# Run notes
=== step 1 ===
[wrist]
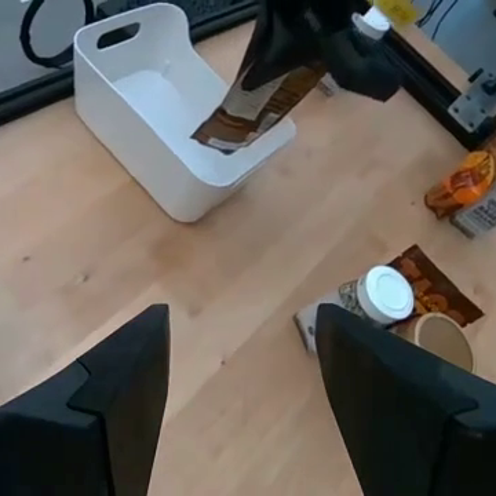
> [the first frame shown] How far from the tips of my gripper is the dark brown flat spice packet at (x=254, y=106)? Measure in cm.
31.4
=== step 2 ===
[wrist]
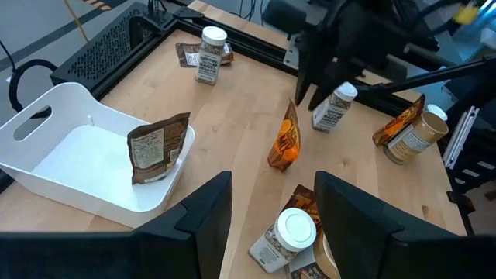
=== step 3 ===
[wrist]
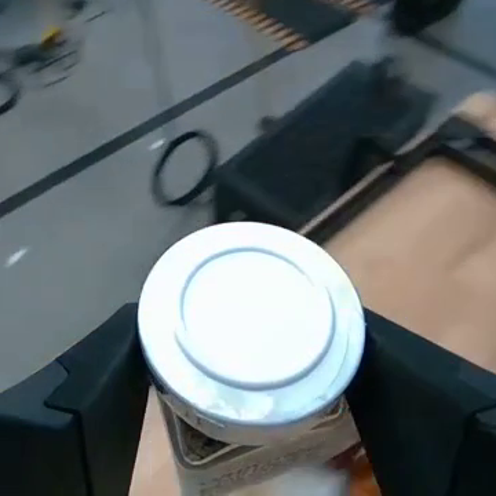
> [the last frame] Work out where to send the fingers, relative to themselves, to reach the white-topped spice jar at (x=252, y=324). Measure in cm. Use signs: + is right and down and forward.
0.0, -1.3, -2.0
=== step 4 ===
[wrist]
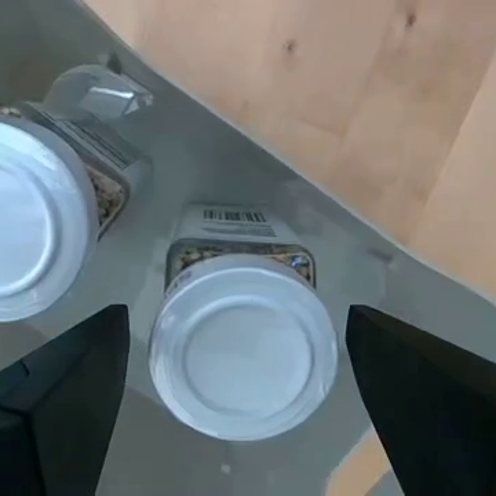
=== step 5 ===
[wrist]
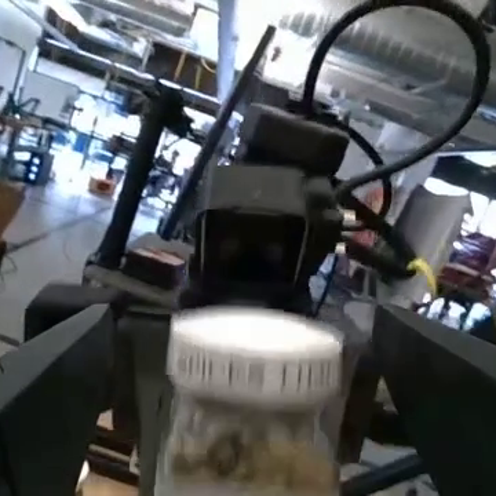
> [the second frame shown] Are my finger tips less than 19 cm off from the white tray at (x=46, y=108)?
no
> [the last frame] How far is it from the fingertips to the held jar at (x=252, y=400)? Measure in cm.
1.9
